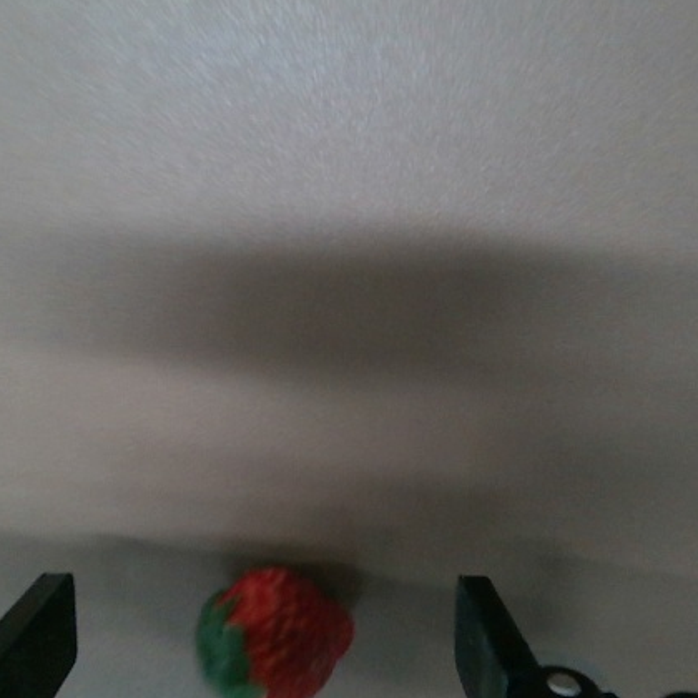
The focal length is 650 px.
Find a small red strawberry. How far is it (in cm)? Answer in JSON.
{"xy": [271, 637], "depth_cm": 14.3}
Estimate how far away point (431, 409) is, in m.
0.151
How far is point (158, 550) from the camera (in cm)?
16.4
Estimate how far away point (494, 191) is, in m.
0.137
